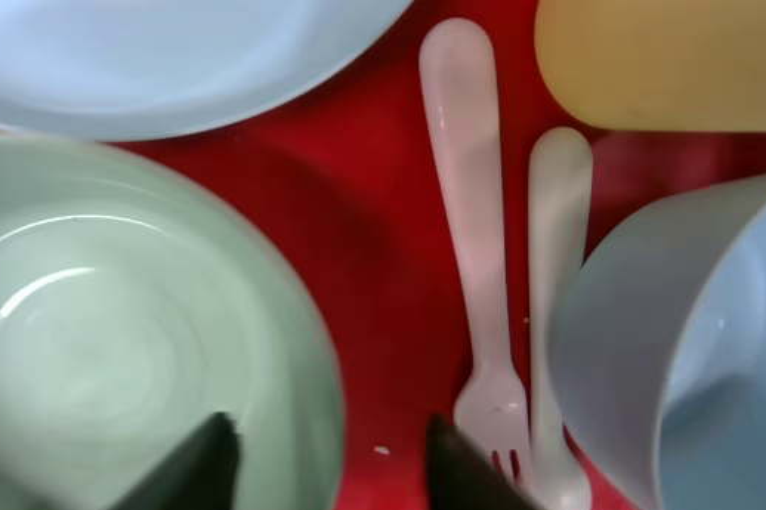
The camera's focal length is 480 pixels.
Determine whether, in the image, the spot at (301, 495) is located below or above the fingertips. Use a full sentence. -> The spot at (301, 495) appears below the fingertips in the image.
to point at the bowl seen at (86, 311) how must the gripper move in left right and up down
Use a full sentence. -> In the wrist camera view, aligning the jaws with the bowl seen at (86, 311) takes a move of 66 millimeters to the left and 5 millimeters up.
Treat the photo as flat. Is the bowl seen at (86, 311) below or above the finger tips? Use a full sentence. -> In the photo, the bowl seen at (86, 311) is above the finger tips.
